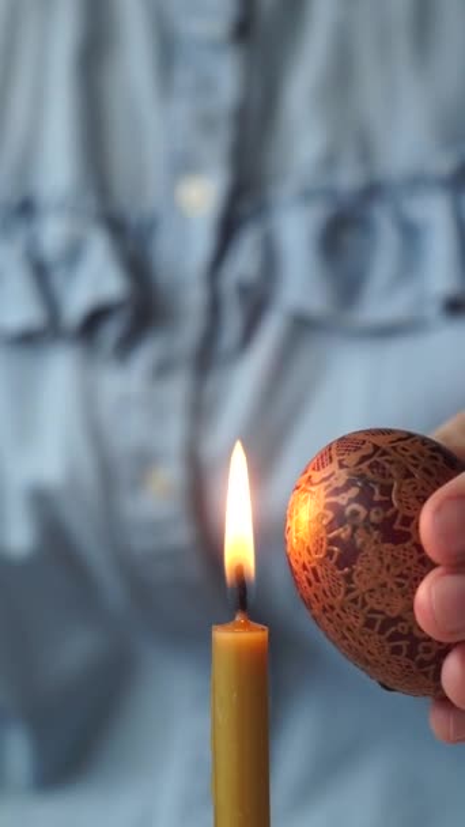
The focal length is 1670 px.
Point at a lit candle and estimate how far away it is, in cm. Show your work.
Position in the image: (239, 679)
Endpoints: (237, 442), (239, 826)
Size in the image = √((239 − 237)² + (826 − 442)²) = 384 px
Real size ≈ 7.5 cm
Distance from the camera = focal length × real size / size in the image = 1670 × 7.5 / 384 = 32.6 cm
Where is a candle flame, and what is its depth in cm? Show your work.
Position in the image: (238, 521)
Endpoints: (235, 584), (238, 442)
Size in the image = √((238 − 235)² + (584 − 442)²) = 142 px
Real size ≈ 3.0 cm
Distance from the camera = focal length × real size / size in the image = 1670 × 3.0 / 142 = 35.3 cm
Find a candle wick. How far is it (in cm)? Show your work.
Position in the image: (241, 589)
Endpoints: (239, 563), (244, 614)
Size in the image = √((244 − 239)² + (614 − 563)²) = 51 px
Real size ≈ 1.0 cm
Distance from the camera = focal length × real size / size in the image = 1670 × 1.0 / 51 = 32.7 cm
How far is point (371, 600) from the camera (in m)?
0.39
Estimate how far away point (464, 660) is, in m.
0.37
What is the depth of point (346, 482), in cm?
39.0
